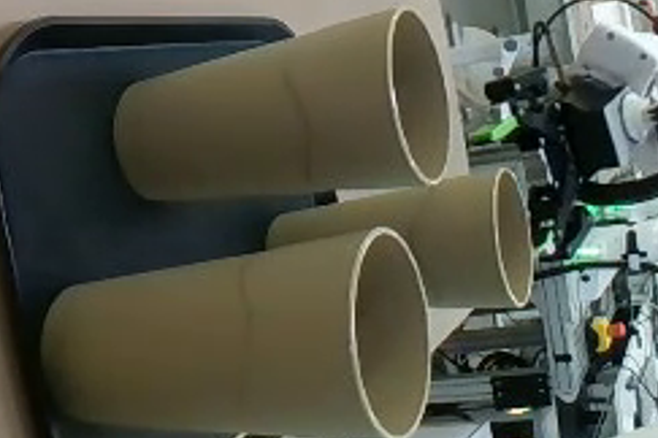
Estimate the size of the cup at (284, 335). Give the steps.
Actual span ≈ 17.0 cm
Opposite edges: (41, 335), (426, 335)
Span in the image = 426 - 41 = 385 px
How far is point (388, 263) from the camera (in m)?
0.416
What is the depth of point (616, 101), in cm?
76.0
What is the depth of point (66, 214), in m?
0.453
